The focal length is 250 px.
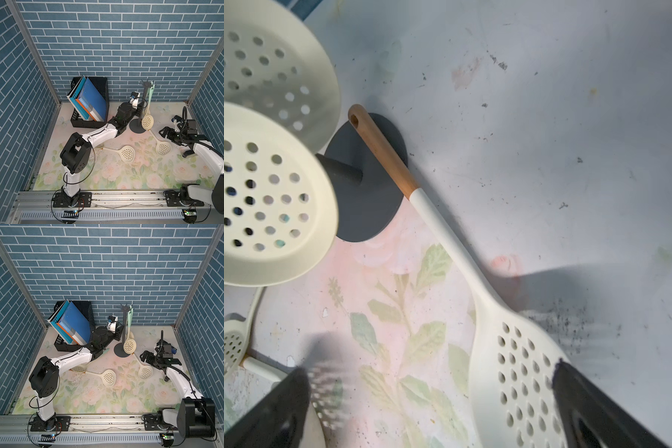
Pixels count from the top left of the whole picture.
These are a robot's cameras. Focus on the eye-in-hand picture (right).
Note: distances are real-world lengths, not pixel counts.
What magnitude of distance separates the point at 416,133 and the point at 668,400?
0.267 metres

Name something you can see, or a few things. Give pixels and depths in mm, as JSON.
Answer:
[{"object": "wood-handled skimmer", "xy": [450, 240], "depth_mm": 219}]

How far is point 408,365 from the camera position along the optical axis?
0.241 metres

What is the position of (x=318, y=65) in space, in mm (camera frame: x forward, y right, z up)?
(172, -92, 103)

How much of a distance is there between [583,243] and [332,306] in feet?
0.893

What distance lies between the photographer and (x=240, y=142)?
0.126m

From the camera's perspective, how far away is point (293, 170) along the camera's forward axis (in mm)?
140

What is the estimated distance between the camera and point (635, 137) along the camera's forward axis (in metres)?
0.182

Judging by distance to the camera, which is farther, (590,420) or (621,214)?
(621,214)

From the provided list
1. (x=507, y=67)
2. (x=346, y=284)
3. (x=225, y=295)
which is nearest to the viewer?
(x=507, y=67)

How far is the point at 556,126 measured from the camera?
0.204 meters

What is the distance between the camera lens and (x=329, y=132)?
0.631ft

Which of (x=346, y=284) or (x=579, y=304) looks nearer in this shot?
(x=579, y=304)

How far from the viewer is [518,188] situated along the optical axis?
8.34 inches

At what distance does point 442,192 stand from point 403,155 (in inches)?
2.37

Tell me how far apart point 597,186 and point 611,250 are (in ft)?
0.139

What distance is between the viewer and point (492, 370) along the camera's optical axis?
201 mm

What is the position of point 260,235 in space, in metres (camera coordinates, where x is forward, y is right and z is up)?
(0.147, -0.117, -0.007)
